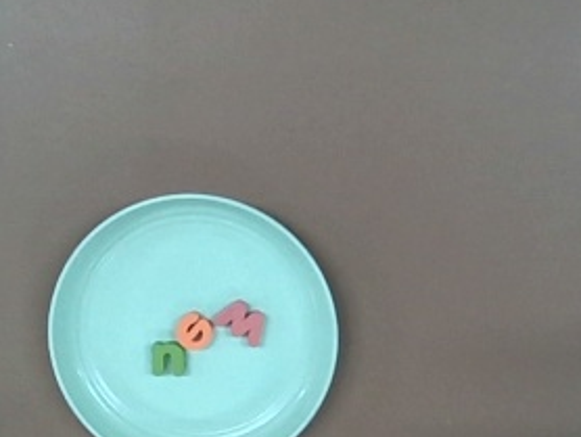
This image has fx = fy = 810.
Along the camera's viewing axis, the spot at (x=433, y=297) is 568mm out.
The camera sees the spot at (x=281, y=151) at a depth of 559mm.
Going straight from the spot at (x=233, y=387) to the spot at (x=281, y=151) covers 170mm.
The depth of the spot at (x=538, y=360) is 571mm.
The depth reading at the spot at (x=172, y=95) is 556mm.
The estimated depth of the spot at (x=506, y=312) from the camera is 568mm.
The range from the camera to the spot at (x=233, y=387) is 570mm.
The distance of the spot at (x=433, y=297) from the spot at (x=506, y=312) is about 53mm.
